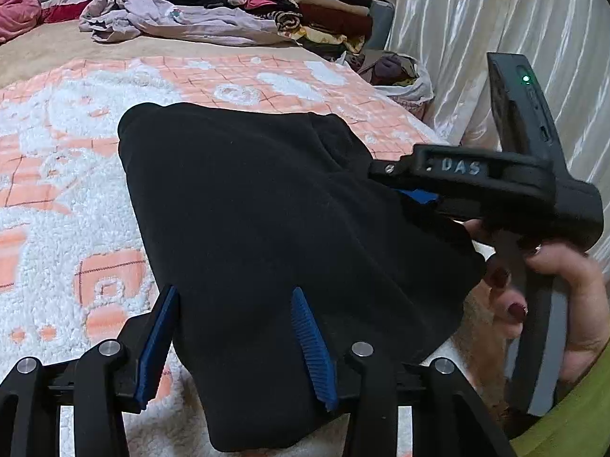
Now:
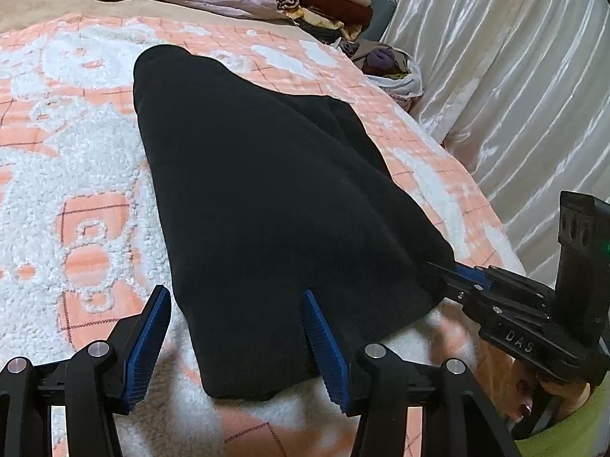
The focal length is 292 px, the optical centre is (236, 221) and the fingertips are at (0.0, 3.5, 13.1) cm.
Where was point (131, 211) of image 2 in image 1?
[147, 267]
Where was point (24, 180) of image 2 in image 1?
[39, 241]
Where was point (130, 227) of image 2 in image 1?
[147, 284]
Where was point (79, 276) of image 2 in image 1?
[100, 336]
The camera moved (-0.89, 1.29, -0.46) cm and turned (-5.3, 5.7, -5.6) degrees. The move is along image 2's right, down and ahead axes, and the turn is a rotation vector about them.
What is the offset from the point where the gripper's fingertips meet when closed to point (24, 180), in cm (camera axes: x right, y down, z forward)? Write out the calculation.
Match in image 1: (39, 241)
Lens distortion: too large to triangulate
Estimated depth ≈ 16.4 cm
Right of the camera ≈ -14.9 cm
Down from the camera ≈ -2.8 cm
From the fingertips = (right, down, depth) - fingertips = (-14.9, -2.8, 16.4) - (0.0, 3.5, 13.1) = (-14.9, -6.3, 3.3) cm
Between the fingers? no
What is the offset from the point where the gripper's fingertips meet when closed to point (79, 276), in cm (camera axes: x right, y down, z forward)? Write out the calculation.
Match in image 1: (100, 336)
Lens distortion: too large to triangulate
Estimated depth ≈ 14.2 cm
Right of the camera ≈ -8.6 cm
Down from the camera ≈ 3.0 cm
From the fingertips = (right, down, depth) - fingertips = (-8.6, 3.0, 14.2) - (0.0, 3.5, 13.1) = (-8.6, -0.5, 1.1) cm
Between the fingers? no
